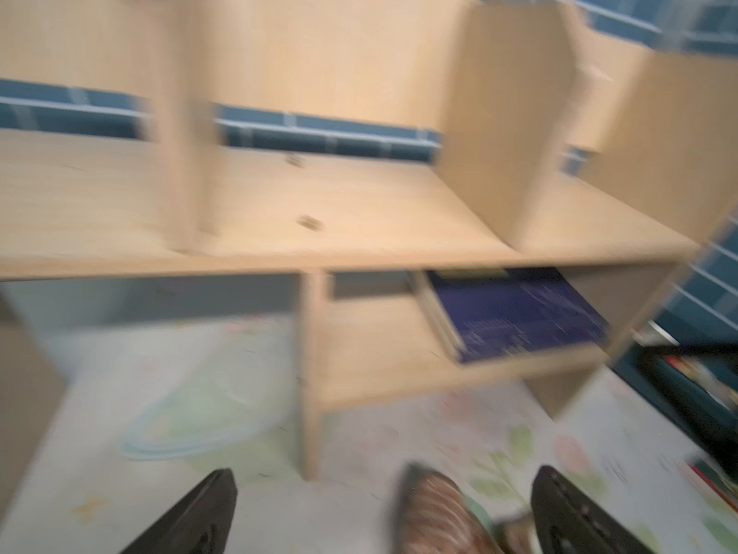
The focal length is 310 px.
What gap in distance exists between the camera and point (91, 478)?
0.293 m

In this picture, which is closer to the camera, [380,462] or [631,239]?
[631,239]

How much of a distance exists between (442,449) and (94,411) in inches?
14.93

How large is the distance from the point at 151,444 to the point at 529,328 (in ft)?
1.296

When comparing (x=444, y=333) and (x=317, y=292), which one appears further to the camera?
(x=444, y=333)

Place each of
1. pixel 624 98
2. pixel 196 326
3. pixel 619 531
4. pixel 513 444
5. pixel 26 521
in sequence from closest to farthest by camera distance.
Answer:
1. pixel 619 531
2. pixel 26 521
3. pixel 624 98
4. pixel 513 444
5. pixel 196 326

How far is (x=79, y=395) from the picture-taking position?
1.144 feet

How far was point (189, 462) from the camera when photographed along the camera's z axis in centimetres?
31.2

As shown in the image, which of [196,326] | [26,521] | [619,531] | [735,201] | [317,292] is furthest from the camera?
[196,326]

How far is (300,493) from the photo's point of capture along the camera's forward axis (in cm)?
30.2

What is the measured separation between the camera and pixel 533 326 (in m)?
0.298

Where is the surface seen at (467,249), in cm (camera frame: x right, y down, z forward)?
(6.4, -1.6, 19.8)

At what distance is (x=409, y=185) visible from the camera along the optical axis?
27.1cm

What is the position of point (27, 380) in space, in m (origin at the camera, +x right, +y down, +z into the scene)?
(-0.308, 0.088, 0.293)

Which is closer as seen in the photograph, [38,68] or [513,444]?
[38,68]

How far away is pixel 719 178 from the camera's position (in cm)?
24.6

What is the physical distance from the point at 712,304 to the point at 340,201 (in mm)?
705

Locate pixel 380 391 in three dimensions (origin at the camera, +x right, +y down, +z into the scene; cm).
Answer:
(1.0, 9.1, 25.8)

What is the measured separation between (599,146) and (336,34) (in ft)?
0.961

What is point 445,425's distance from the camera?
0.375 meters

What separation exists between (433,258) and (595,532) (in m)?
0.143

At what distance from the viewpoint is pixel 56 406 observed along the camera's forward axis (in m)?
0.330

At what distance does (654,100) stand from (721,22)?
0.473 metres
